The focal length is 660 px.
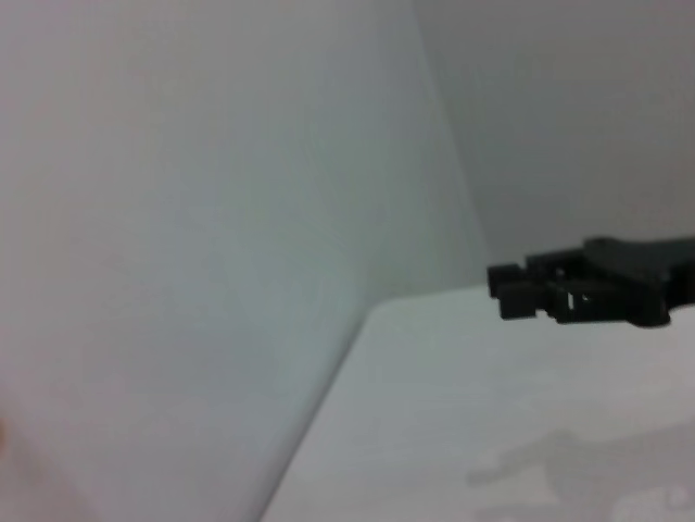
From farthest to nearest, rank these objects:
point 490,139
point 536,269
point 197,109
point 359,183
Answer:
point 490,139
point 359,183
point 197,109
point 536,269

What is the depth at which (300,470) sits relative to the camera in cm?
53.9

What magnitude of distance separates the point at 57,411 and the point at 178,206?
0.570 feet

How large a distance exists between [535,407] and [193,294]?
0.274 meters

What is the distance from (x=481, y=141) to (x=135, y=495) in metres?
0.782

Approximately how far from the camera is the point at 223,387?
512mm

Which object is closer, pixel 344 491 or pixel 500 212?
pixel 344 491

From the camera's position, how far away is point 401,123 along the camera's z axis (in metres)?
0.886

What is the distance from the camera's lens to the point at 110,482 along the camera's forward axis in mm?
413

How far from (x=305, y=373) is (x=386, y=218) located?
0.266 metres

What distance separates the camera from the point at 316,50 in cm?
71.3

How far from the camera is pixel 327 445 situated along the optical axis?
556mm

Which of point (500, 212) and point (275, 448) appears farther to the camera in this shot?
point (500, 212)

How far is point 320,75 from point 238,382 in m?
0.355

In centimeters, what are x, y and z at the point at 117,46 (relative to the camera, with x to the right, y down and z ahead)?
(-15.5, -15.2, 46.5)

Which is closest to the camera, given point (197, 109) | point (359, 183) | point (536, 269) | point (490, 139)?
point (536, 269)

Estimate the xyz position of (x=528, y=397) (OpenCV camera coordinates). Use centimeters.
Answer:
(14.7, 10.4, 52.0)

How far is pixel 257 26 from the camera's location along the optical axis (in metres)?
0.622

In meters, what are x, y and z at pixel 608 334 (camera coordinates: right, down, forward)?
(0.223, 0.059, 0.555)

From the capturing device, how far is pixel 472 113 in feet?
3.351

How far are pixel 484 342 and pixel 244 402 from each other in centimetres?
22.5

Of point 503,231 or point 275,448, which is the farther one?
point 503,231

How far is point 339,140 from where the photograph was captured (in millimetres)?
730
